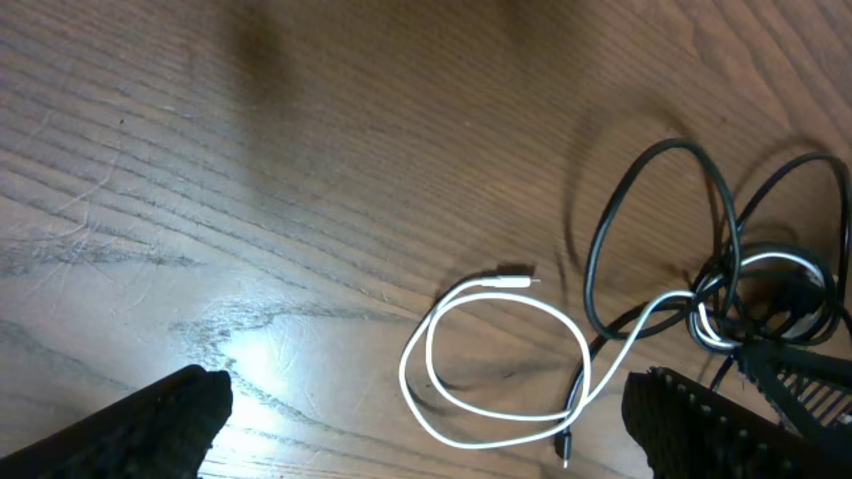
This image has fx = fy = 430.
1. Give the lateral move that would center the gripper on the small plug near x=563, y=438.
right 8.9 cm
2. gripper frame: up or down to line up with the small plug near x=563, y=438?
down
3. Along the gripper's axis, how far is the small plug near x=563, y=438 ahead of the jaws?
12.6 cm
